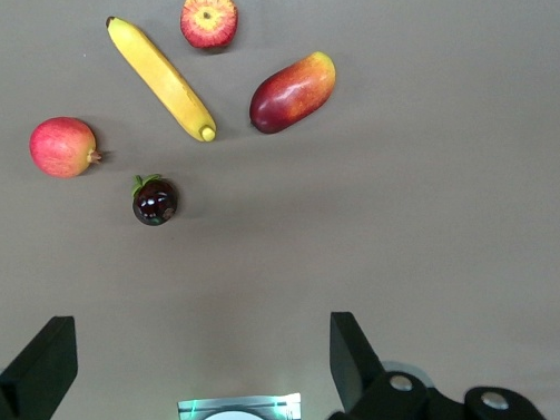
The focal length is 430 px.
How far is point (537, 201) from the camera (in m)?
0.591
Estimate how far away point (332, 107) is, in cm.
56.5
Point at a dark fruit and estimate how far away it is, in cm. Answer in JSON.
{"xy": [154, 194], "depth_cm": 54.9}
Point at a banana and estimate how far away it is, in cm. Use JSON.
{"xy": [134, 45], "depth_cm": 51.4}
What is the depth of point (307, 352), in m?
0.662
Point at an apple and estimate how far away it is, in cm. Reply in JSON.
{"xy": [210, 16], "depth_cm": 48.3}
